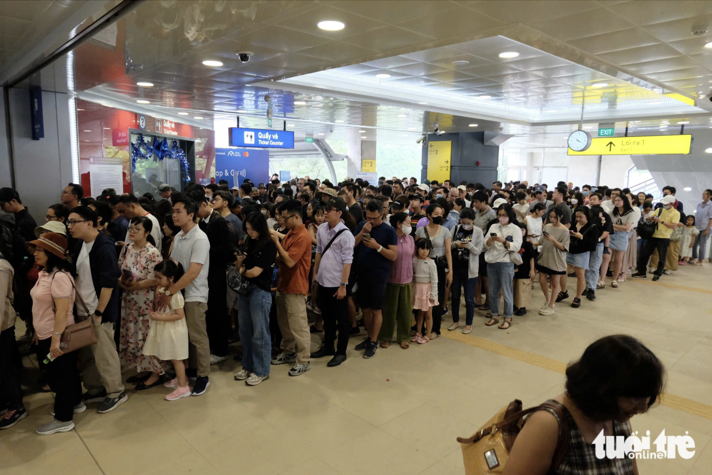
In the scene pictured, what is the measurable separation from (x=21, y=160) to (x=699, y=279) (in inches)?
492

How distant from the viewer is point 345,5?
3725 mm

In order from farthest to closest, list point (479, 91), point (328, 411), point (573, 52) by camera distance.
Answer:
1. point (479, 91)
2. point (573, 52)
3. point (328, 411)

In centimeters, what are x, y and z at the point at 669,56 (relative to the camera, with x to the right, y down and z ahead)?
(379, -219, 542)

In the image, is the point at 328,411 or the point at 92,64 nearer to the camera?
the point at 328,411

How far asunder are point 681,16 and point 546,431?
4.40m

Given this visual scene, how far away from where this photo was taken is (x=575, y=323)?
607cm

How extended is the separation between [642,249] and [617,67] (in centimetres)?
459

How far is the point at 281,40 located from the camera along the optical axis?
4.76 m

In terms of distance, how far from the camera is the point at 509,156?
3023 cm

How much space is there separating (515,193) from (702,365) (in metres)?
4.29

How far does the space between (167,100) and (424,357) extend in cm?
780

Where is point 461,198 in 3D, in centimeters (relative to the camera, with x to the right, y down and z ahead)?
(179, -67, 766)

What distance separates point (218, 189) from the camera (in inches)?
258

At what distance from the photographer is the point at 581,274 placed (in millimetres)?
6723

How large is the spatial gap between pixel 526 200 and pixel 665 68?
3.30 m

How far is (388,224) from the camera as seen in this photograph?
17.5ft

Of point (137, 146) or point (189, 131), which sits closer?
point (137, 146)

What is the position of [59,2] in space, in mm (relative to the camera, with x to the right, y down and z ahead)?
(-2556, -2029, 3873)

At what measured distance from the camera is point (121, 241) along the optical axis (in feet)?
14.6

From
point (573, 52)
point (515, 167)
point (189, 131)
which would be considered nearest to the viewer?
point (573, 52)

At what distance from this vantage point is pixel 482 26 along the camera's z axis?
4.26 m

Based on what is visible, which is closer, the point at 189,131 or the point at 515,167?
the point at 189,131
